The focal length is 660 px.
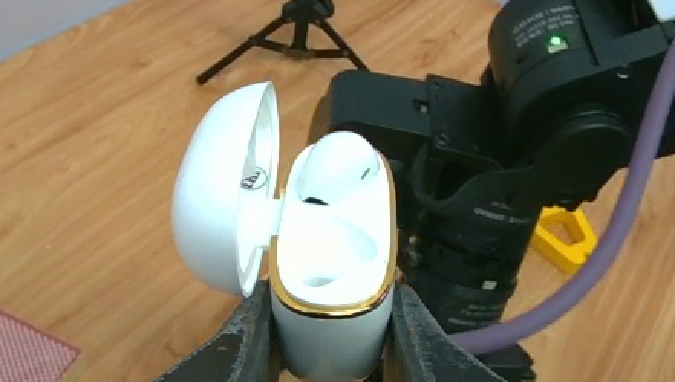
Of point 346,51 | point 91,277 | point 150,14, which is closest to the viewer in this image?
point 91,277

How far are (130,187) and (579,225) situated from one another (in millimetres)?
379

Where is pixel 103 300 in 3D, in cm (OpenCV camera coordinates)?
(-16.7, 7.8, 47.0)

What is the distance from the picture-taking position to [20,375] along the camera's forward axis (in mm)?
404

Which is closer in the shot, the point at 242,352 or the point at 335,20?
the point at 242,352

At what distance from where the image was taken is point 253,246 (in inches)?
4.70

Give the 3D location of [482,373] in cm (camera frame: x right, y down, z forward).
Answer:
(2.1, 2.6, 9.4)

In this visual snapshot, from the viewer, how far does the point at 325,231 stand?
119 millimetres

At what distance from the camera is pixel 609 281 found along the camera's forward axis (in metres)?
0.55

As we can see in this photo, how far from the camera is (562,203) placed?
282mm

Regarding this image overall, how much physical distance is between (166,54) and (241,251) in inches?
23.28

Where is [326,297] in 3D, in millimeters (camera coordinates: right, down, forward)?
(-2, 18, 109)

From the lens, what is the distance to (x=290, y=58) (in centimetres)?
68.4

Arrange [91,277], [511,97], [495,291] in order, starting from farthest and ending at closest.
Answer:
1. [91,277]
2. [495,291]
3. [511,97]

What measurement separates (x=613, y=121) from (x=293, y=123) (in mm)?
402

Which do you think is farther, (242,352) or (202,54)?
(202,54)

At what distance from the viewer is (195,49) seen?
0.67m

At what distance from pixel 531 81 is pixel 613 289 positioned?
1.141ft

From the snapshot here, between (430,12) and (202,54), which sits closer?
(202,54)

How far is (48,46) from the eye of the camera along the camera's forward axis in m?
0.64

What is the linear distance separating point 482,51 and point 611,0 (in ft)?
1.59

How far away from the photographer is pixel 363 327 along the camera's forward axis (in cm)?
11.2

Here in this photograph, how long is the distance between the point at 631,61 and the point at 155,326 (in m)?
0.35
